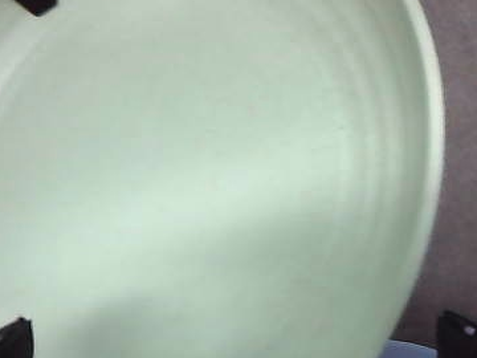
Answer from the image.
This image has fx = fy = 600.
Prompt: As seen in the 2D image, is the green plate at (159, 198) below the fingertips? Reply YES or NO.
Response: NO

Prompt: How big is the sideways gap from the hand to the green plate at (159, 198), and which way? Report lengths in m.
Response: left: 0.024m

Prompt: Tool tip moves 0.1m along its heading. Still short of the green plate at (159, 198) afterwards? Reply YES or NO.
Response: NO

